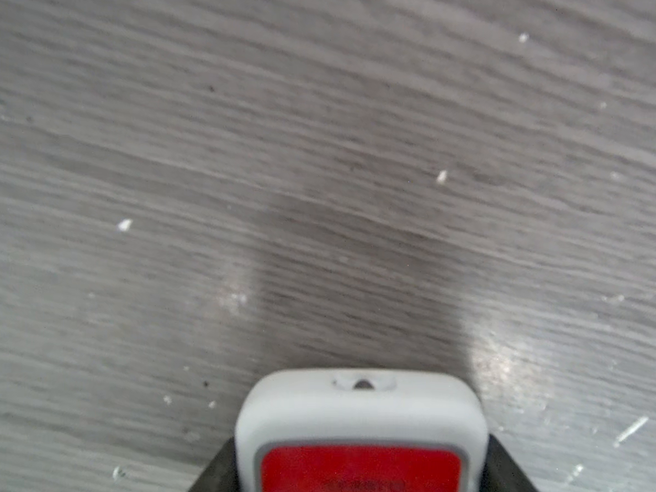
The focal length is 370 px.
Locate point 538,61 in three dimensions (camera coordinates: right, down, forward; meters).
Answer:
(0.041, -0.033, 0.069)

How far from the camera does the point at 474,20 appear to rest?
68 millimetres

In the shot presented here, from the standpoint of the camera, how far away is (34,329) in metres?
0.093

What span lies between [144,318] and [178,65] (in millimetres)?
53

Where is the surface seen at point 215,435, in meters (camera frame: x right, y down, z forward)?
(-0.029, 0.046, 0.098)

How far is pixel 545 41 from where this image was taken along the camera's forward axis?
6.8 cm

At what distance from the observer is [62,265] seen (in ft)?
0.288

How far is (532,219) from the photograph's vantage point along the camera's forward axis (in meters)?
0.077

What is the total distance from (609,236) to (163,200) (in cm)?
9.7

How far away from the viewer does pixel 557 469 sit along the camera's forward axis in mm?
95

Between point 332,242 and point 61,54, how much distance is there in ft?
0.205

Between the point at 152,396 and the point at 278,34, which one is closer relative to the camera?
the point at 278,34

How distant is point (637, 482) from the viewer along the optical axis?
95 mm

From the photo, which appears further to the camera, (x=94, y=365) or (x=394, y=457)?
(x=94, y=365)

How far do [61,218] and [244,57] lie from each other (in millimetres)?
51

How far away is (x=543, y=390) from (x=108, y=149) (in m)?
0.112

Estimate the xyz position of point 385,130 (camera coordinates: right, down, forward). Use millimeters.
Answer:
(12, -22, 74)

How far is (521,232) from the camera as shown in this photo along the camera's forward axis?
0.078m

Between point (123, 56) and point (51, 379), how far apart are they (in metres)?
0.074

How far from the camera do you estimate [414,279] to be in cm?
8.3

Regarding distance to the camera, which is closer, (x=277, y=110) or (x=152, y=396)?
(x=277, y=110)
